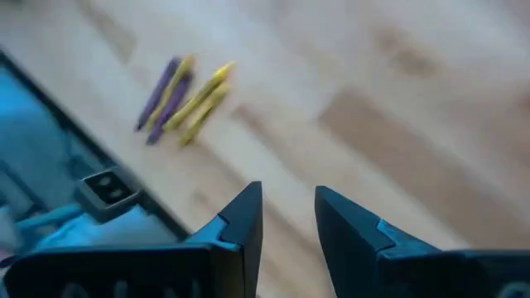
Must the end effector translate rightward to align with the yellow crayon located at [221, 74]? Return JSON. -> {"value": false}
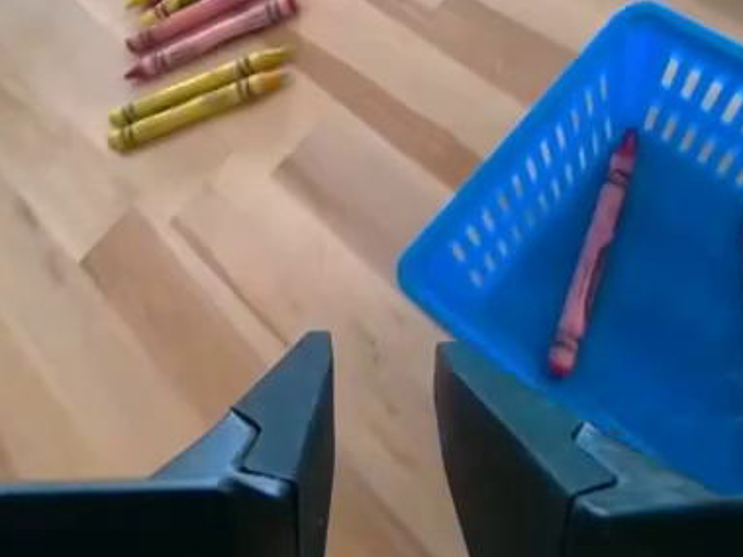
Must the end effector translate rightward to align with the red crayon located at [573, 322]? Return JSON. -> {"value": true}
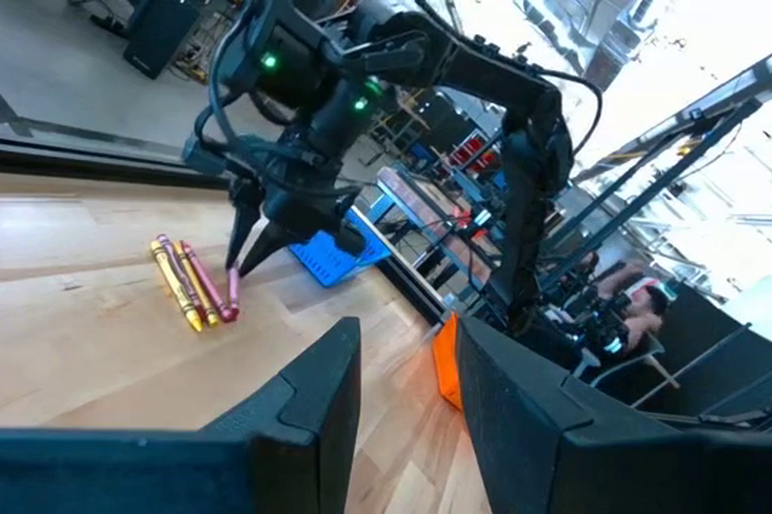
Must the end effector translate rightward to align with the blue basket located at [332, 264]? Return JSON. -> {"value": false}
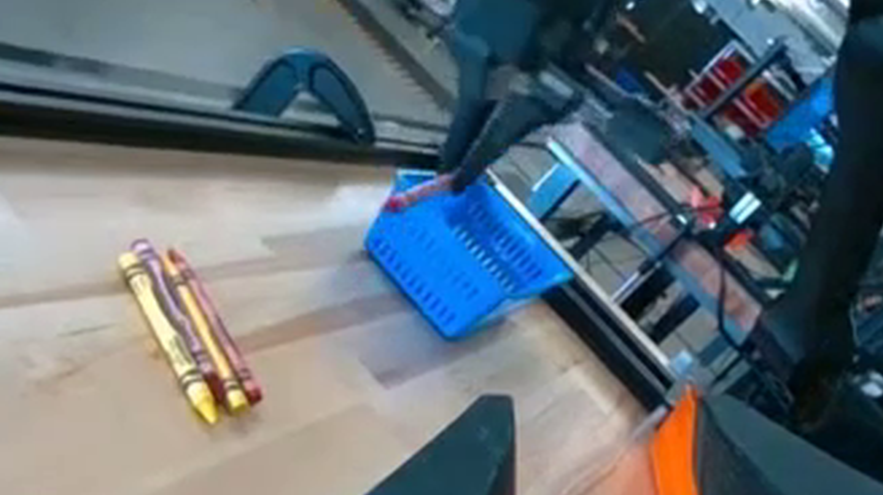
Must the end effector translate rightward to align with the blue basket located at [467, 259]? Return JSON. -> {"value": false}
